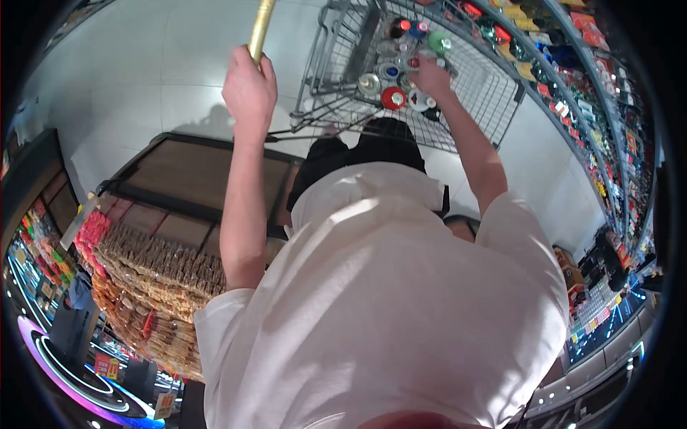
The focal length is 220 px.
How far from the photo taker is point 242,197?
324 mm

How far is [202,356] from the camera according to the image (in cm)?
24.6

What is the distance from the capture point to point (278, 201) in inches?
40.66

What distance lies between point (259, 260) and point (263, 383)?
20.8 centimetres

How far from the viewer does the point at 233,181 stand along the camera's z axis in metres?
0.326

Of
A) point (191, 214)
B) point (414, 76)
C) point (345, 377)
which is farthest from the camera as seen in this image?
point (191, 214)

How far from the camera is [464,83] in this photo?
68.8 centimetres

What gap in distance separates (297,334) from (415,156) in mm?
518

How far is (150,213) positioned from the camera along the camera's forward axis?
2.562 feet

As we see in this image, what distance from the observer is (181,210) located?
876 millimetres

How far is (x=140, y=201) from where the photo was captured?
0.811 metres

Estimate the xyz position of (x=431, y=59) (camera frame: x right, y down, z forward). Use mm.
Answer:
(260, -421, 434)

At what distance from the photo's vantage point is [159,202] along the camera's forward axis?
84.7cm

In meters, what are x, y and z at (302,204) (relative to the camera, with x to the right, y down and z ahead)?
(-0.073, -0.028, 0.505)

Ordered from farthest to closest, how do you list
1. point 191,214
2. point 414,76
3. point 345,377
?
1. point 191,214
2. point 414,76
3. point 345,377

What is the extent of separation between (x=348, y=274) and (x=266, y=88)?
0.308m

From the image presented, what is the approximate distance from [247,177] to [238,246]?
11.0 cm

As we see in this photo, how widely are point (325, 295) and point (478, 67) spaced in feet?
3.337

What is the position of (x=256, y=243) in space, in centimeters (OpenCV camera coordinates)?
(-13.0, 4.4, 34.9)

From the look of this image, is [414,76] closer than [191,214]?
Yes

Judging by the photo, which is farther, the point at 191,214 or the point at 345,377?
the point at 191,214

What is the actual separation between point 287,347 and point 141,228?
0.940 m
